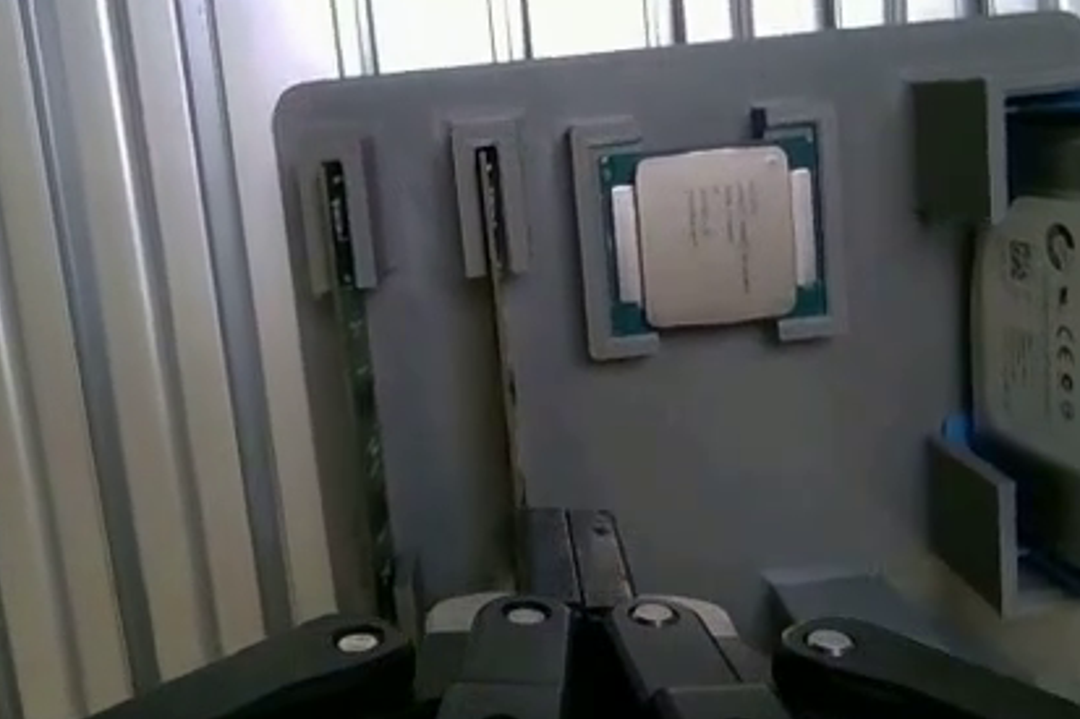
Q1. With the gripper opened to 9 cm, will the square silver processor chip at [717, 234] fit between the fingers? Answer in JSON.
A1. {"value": true}

